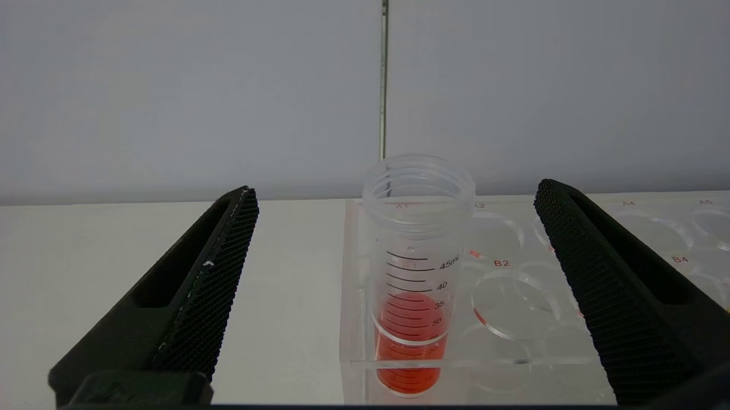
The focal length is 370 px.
Judging from the image, how far is the point at 252,159 from the point at 140,83?
1) 49 millimeters
2) 86 millimeters
3) 28 millimeters
4) 16 millimeters
2)

Find the real distance, not the image one, between the point at 415,151 and the point at 329,27.
1) 106 millimeters
2) 70 millimeters
3) 159 millimeters
1)

distance camera the point at 421,285
1) 105 millimeters
2) 211 millimeters
3) 425 millimeters
4) 52 millimeters
1)

Could you estimate how far the point at 524,148 is from the camera?
1) 626 millimeters
2) 285 millimeters
2)

